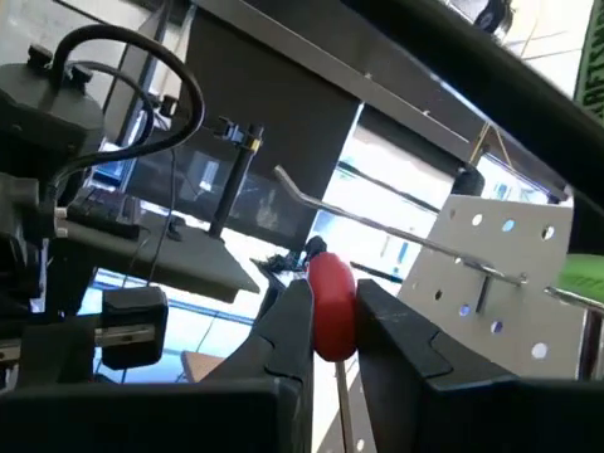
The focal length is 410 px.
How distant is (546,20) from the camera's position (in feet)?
10.796

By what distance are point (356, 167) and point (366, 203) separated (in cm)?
37.5

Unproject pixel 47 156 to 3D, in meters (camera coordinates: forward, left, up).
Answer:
(0.219, 0.139, 0.038)

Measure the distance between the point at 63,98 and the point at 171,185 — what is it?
311.8 centimetres

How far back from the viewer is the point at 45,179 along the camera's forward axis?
224mm

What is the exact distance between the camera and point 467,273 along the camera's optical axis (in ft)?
0.740

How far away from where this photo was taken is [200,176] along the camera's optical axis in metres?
3.314

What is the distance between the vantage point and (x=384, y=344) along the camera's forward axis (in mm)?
76

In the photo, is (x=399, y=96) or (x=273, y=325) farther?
(x=399, y=96)

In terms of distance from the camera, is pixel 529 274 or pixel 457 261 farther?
pixel 457 261

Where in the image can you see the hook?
[383,228]

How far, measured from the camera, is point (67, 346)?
0.192 m

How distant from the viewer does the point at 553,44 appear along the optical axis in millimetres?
3273

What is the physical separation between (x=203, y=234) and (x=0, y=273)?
43.97 inches

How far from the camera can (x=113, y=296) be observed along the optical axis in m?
0.214

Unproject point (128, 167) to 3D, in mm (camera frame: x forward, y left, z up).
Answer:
(3092, 1326, 447)

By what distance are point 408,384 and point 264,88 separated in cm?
344.3
